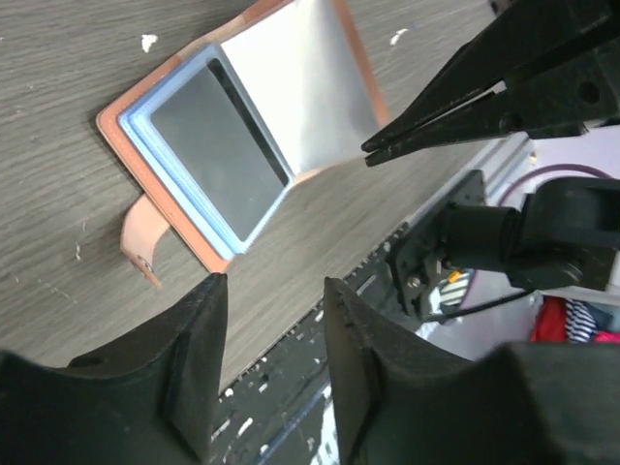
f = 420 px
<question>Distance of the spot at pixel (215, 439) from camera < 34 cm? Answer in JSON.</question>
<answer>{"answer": true}</answer>
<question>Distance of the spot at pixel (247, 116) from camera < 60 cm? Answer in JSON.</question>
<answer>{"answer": true}</answer>
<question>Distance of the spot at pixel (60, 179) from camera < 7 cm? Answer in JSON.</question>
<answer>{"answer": false}</answer>
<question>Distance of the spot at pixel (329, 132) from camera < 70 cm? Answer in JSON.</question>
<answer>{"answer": true}</answer>
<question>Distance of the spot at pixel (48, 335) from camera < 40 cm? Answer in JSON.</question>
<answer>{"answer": true}</answer>
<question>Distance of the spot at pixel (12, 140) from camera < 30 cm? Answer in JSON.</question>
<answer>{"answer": true}</answer>
